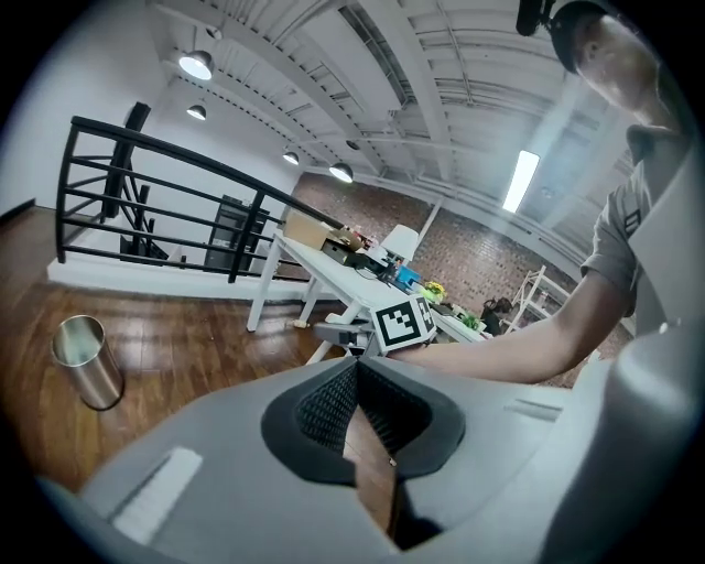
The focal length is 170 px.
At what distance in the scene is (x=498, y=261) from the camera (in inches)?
96.64

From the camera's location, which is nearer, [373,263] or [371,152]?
[373,263]

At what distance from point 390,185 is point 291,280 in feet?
11.524

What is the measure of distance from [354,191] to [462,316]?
4.369m

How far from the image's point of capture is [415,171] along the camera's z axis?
2.949 metres

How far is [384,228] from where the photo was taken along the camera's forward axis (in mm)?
3856

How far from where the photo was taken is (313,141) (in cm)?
360.8

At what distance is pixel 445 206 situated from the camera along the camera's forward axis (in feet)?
10.033

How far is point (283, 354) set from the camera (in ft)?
3.496

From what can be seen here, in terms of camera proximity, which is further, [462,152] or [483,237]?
[483,237]

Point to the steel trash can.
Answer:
(86, 359)

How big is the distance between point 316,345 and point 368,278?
0.801 m

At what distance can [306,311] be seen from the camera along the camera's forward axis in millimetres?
1458

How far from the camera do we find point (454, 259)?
292.6 cm

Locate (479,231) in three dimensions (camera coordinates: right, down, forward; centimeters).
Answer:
(245.2, -87.6, 267.5)

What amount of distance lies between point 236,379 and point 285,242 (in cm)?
79.4

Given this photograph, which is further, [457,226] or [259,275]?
[457,226]

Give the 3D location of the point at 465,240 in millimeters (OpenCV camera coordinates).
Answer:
(2200, -714, 2823)
